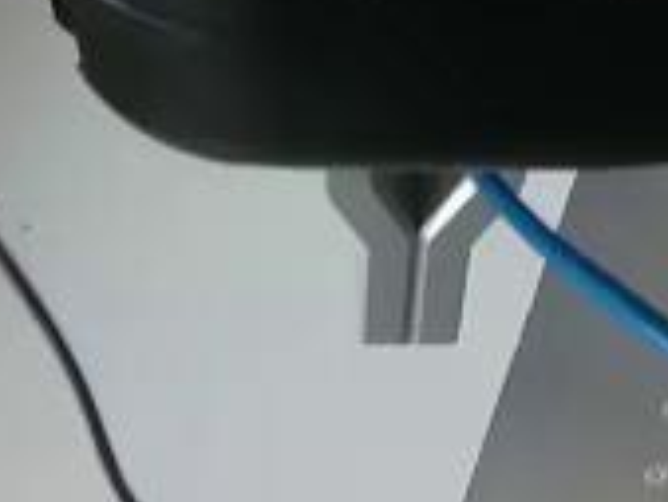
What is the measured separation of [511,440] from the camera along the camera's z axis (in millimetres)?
346

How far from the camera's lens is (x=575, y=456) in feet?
1.104

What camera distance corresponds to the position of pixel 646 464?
1.077 feet

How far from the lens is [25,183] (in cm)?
147.2

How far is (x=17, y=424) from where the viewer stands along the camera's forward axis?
126.3cm

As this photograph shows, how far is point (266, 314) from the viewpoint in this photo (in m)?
1.249

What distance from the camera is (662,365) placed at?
1.120ft

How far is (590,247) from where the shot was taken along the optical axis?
1.214 feet
